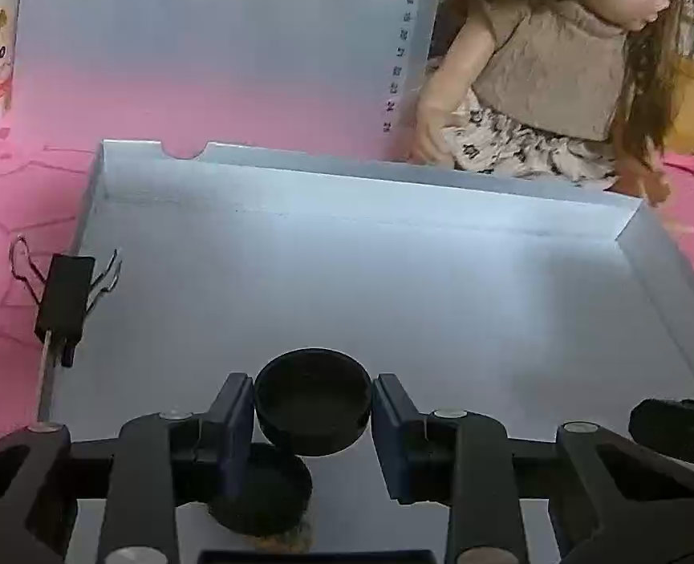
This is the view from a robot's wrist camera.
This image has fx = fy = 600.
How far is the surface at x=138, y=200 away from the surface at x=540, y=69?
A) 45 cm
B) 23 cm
B
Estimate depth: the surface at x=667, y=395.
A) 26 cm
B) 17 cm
A
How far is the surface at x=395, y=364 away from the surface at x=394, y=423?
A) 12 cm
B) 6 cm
A
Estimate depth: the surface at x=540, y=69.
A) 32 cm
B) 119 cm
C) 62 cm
A
